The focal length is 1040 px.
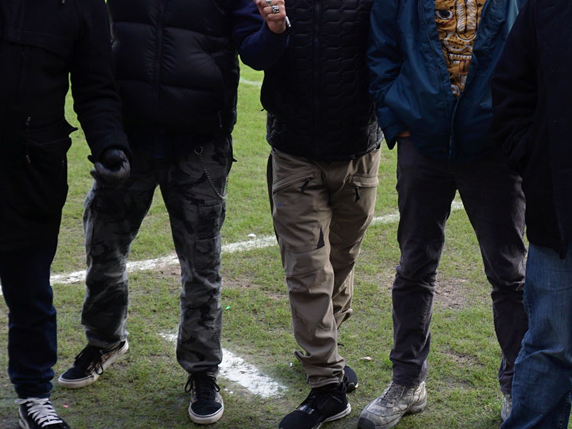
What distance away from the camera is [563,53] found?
326 cm

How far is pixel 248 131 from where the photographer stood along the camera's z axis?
972cm

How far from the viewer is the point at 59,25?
3.85 meters

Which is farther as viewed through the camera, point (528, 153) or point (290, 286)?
point (290, 286)

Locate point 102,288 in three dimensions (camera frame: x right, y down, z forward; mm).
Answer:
(-747, 301, 4501)

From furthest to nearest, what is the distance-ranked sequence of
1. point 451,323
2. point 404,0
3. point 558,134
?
point 451,323 > point 404,0 > point 558,134

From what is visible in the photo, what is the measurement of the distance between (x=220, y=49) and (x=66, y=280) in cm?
214

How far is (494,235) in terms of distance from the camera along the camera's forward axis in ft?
13.0

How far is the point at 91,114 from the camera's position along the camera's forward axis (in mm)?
3979

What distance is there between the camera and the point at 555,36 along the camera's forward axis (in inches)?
130

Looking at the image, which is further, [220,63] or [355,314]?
[355,314]

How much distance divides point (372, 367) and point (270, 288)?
3.70 feet

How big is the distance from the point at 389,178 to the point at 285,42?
4.20 meters

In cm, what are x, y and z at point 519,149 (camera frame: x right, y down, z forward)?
(77, -21, 340)

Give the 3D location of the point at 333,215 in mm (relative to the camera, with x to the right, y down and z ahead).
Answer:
(202, 1, 4391)

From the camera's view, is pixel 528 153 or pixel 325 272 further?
pixel 325 272

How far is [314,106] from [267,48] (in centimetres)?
29

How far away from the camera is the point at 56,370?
473 cm

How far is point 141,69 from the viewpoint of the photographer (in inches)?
163

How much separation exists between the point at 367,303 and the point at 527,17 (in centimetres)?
246

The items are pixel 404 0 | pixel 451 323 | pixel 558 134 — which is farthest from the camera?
pixel 451 323

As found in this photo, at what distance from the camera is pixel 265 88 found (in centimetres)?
420

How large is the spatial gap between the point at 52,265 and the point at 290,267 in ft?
7.54
